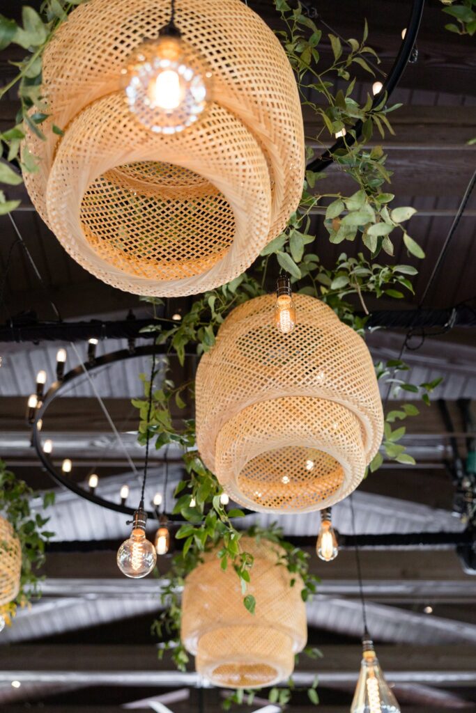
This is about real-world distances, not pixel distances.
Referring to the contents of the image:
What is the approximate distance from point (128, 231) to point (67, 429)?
139 inches

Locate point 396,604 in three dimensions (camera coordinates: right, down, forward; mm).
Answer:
(1777, 2778, 8516)

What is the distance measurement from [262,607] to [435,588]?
12.1ft

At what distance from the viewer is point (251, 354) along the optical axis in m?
1.90

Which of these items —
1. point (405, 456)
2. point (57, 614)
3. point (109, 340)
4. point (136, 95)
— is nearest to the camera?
point (136, 95)

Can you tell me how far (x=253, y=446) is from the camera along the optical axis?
73.9 inches

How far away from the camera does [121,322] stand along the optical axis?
11.0ft

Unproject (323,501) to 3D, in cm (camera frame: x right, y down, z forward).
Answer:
(24, 41, 213)

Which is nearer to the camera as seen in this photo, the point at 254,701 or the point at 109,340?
the point at 109,340

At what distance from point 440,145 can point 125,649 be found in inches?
253

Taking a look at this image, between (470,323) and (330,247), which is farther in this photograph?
(330,247)

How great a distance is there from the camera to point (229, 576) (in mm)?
3496

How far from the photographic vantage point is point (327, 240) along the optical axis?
14.6 feet

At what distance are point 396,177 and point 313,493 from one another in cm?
169

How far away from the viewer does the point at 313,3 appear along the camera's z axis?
2861 mm

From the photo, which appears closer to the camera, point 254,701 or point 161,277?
point 161,277

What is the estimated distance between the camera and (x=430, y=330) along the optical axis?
180 inches

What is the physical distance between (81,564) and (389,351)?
3259 mm

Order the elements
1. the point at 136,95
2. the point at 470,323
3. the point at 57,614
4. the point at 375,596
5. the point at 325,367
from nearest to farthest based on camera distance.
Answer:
the point at 136,95 < the point at 325,367 < the point at 470,323 < the point at 375,596 < the point at 57,614

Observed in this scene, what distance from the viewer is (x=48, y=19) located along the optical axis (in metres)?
1.41

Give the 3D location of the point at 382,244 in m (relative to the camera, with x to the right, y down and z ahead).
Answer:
(0.32, -0.25, 1.68)

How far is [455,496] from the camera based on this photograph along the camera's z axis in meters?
5.58

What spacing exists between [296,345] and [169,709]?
8669 mm
